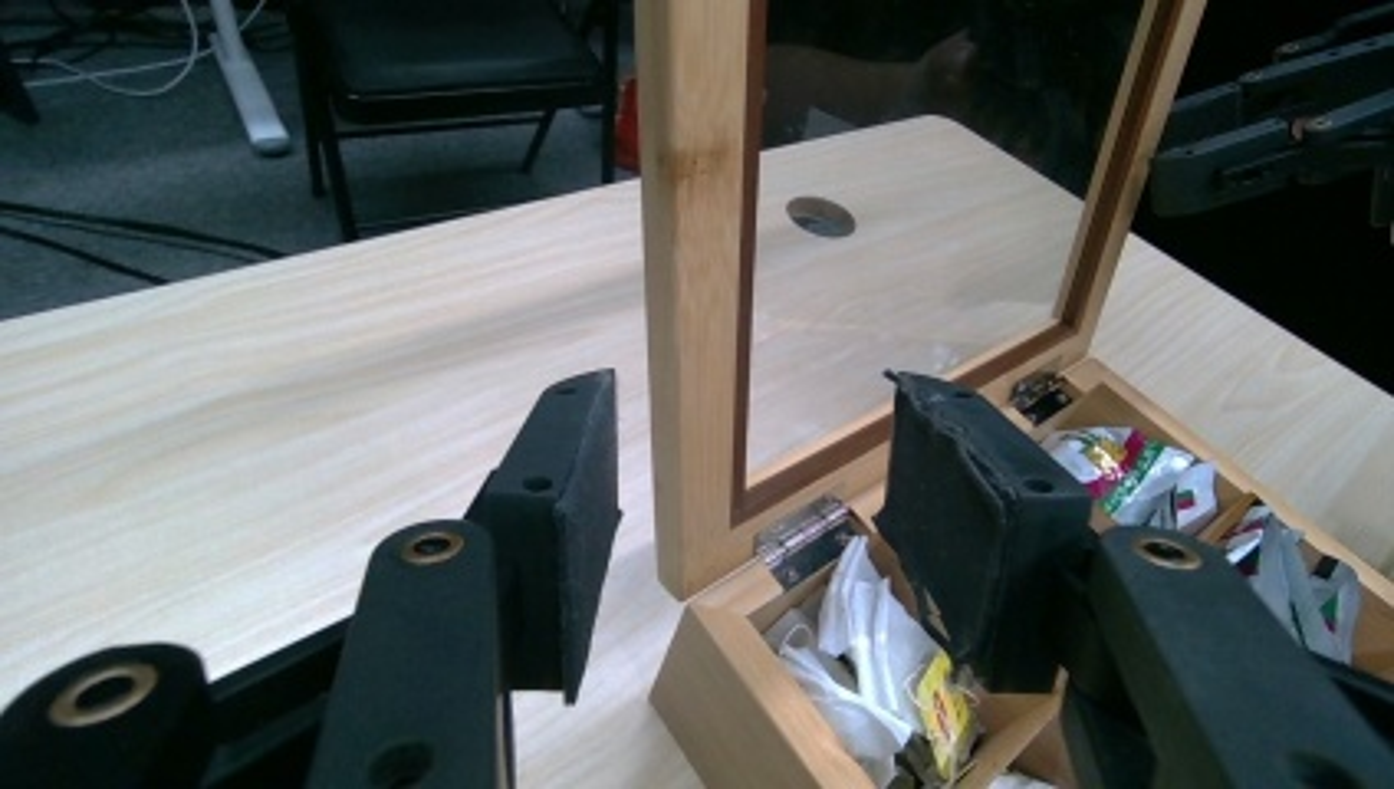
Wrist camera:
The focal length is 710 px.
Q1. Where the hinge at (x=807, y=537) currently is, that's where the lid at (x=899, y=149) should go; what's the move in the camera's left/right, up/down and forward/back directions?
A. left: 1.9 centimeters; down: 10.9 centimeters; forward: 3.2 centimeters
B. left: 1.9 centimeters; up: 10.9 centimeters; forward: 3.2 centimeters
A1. A.

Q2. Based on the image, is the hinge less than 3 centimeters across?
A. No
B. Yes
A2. B.

